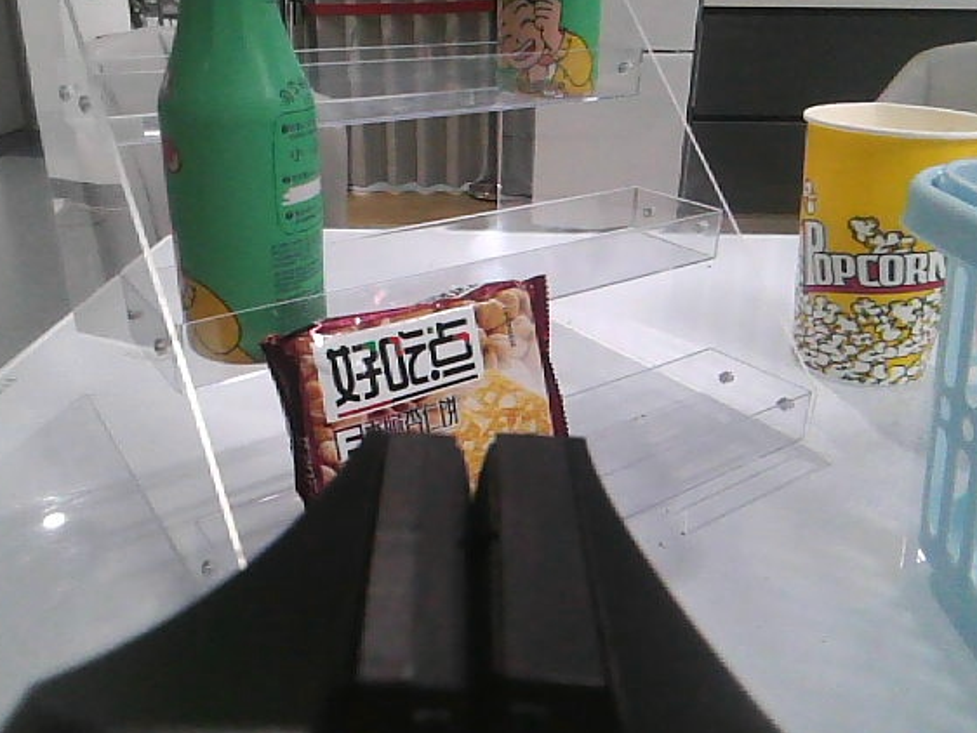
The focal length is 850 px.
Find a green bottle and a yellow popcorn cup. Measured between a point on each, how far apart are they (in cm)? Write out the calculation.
Green bottle: at (237, 106), depth ≈ 34.4 cm
Yellow popcorn cup: at (870, 278), depth ≈ 55.7 cm
Offset in the image plane ≈ 35.8 cm
Depth offset = 55.7 - 34.4 = 21.3 cm
Distance = √(offset in the image plane² + depth offset²) = √(35.8² + 21.3²) = 41.7 cm
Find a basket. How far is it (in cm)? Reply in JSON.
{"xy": [970, 205], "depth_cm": 31.4}
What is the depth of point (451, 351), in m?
0.381
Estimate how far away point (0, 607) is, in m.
0.380
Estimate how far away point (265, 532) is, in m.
0.432
